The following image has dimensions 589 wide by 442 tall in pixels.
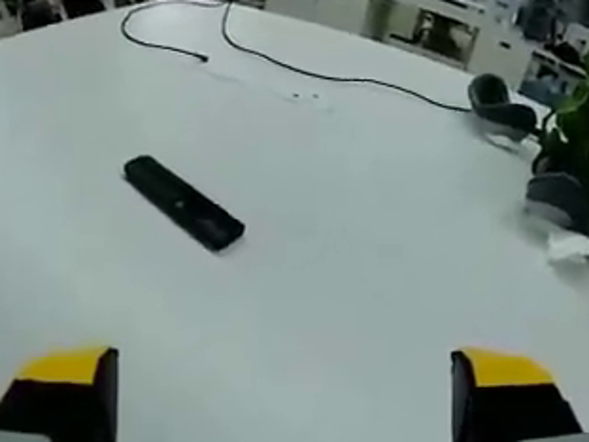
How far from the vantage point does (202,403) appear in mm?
239

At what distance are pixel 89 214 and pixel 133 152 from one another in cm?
11.7

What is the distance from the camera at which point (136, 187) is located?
0.385m

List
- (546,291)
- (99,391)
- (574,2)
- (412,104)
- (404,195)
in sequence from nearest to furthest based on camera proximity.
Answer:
(99,391)
(546,291)
(404,195)
(412,104)
(574,2)

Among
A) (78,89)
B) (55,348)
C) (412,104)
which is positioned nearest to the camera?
(55,348)

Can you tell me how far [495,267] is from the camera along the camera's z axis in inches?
15.33

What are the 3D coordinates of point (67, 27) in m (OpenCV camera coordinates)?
(-0.563, -0.462, 0.779)

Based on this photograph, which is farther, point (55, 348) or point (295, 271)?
point (295, 271)

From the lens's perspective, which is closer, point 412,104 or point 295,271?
point 295,271

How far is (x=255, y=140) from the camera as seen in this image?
0.501 m

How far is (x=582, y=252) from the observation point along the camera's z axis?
37.0cm

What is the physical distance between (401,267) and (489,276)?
0.338ft

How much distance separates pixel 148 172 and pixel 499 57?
255.4cm

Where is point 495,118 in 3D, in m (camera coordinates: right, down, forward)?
(0.360, -0.175, 0.629)

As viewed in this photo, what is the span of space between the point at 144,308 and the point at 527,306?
0.356 meters

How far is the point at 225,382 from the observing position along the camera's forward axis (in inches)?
9.98

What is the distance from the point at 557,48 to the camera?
82.56 inches

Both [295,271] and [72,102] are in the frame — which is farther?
[72,102]

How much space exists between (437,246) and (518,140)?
396 mm

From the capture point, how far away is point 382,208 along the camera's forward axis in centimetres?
43.5

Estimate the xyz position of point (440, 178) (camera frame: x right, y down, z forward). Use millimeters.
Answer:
(197, -54, 510)

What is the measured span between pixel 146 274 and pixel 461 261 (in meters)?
0.304

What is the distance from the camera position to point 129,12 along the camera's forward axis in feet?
3.074
